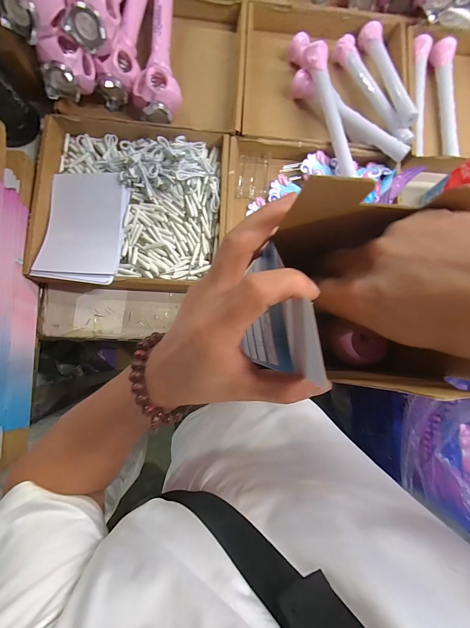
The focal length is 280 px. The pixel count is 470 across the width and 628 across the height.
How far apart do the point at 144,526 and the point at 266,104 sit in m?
0.846

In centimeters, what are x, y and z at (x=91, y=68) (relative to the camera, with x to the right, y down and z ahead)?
(-29.8, -50.8, 59.0)

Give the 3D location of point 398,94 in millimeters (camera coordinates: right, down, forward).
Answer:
(362, -487, 630)

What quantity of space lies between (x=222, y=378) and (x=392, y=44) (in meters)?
0.987

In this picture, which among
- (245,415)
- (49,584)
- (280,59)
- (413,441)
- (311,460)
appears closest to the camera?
(49,584)

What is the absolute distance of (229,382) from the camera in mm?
172

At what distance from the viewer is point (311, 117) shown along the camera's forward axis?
2.328ft

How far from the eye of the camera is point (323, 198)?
138 mm

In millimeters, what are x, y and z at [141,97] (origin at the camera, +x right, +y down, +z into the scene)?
(-197, -454, 597)

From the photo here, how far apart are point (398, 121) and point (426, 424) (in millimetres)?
694

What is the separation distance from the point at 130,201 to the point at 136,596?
618 millimetres

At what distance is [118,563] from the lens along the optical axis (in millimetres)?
176

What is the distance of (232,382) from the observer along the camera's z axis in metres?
0.172

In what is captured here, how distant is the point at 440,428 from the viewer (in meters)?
0.628

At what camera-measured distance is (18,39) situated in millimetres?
522

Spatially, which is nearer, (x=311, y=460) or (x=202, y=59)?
(x=311, y=460)

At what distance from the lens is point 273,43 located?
734 millimetres

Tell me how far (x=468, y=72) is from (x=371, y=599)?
3.835 ft

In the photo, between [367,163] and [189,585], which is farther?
[367,163]

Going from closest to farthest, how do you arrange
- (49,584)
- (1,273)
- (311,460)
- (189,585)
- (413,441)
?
(189,585) → (49,584) → (311,460) → (1,273) → (413,441)

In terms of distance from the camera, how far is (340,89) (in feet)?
2.386

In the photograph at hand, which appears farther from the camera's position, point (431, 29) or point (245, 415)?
point (431, 29)

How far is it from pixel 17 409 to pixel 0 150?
45.4cm
